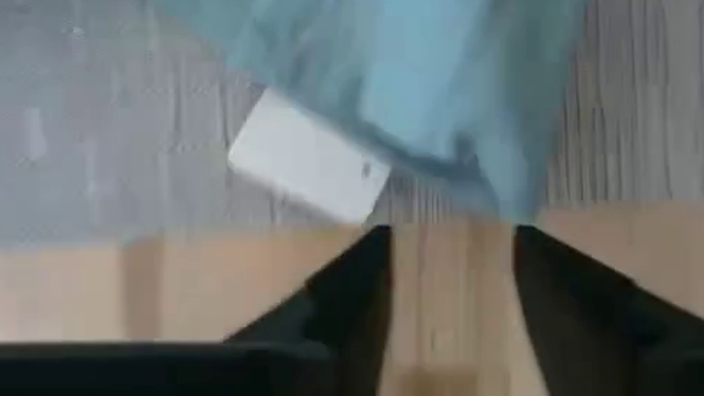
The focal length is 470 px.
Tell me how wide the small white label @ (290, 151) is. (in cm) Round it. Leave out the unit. 3
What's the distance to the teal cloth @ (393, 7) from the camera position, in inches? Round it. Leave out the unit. 6
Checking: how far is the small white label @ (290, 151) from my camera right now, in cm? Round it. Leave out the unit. 16
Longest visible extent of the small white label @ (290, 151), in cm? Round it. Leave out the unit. 5
